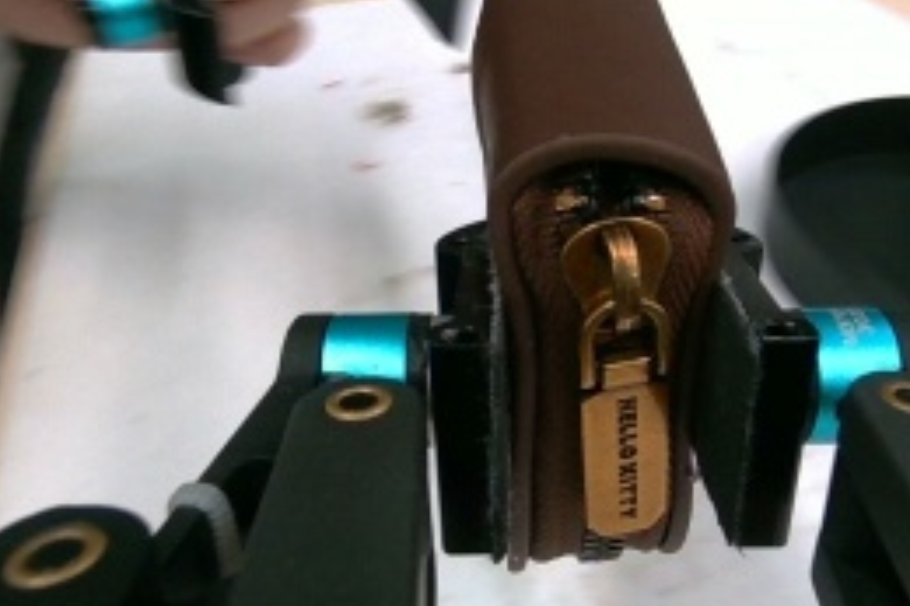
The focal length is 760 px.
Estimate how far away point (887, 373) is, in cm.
7.9
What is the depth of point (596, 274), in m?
0.090
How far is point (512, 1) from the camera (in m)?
0.119
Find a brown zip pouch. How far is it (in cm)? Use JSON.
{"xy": [610, 194], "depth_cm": 8.8}
